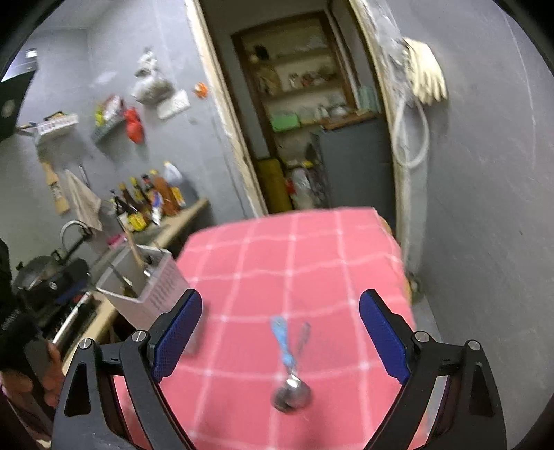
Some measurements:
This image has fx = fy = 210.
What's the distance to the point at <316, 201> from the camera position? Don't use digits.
one thousand eight hundred ninety-six millimetres
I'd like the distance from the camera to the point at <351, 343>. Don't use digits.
two hundred thirty-three millimetres
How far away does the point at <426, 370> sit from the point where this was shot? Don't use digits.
forty-six millimetres
